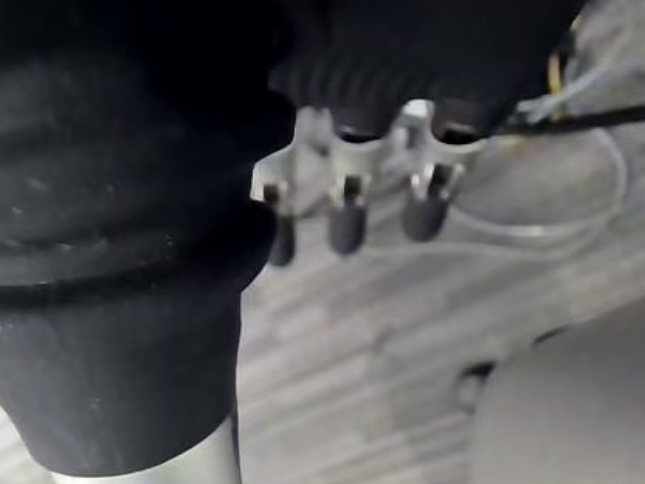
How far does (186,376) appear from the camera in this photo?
0.07 metres

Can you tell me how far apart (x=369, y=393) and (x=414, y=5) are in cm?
57.8

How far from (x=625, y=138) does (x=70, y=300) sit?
2.173ft

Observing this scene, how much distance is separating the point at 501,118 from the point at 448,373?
0.49 meters

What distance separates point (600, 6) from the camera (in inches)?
23.49

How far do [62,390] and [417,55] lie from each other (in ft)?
0.25

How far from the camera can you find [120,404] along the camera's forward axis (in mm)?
64

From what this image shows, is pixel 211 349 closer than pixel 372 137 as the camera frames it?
Yes

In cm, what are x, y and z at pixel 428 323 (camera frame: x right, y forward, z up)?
(13.8, 60.0, -10.6)

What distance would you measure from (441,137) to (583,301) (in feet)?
1.67

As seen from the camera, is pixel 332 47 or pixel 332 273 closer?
pixel 332 47

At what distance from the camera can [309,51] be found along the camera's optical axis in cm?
7.4

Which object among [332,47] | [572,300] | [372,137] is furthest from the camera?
[572,300]

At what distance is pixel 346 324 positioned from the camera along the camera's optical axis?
0.64 meters

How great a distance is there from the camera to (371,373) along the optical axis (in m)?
0.61

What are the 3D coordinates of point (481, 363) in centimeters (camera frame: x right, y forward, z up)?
(19.6, 56.5, -15.0)

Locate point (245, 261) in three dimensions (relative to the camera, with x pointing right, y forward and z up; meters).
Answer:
(-0.011, 0.067, -0.003)

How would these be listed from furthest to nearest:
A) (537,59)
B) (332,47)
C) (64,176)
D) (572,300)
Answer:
(572,300)
(537,59)
(332,47)
(64,176)

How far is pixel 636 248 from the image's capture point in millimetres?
547

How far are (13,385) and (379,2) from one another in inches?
2.96

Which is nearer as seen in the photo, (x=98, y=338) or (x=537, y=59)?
(x=98, y=338)

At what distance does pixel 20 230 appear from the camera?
0.05 meters

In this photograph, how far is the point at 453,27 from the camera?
80 mm
